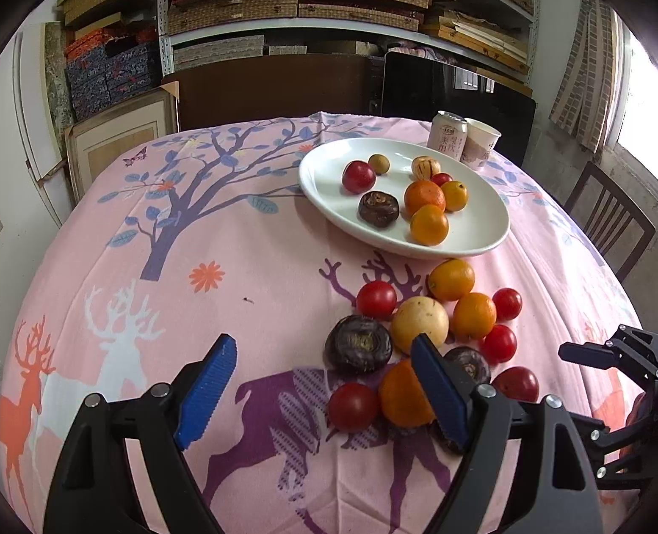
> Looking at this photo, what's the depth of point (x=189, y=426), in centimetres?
6.1 centimetres
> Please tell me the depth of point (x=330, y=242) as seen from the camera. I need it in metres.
0.243 metres
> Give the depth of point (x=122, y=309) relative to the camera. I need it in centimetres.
17.3 centimetres
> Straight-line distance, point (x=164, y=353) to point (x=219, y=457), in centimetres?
8.6 centimetres
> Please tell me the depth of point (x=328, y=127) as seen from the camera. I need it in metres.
0.463 metres
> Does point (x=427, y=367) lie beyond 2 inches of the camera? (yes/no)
Yes
